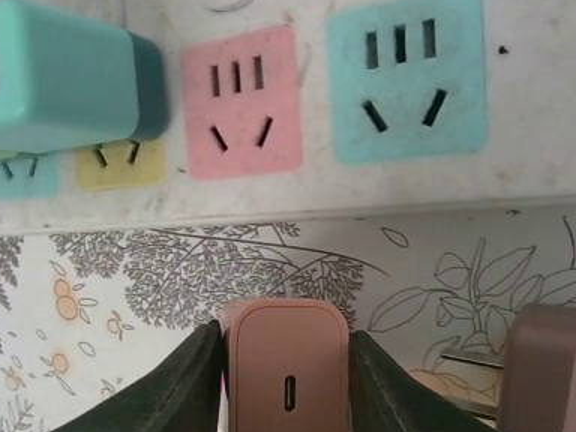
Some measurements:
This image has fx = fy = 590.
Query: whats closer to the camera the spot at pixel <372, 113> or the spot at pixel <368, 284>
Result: spot at pixel <372, 113>
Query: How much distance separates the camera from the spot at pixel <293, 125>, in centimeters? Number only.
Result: 14.1
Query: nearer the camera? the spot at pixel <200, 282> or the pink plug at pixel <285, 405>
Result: pink plug at pixel <285, 405>
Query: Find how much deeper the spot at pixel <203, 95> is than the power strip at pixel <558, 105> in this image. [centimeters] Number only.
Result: 3.9
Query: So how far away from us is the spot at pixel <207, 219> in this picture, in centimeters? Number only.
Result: 15.5
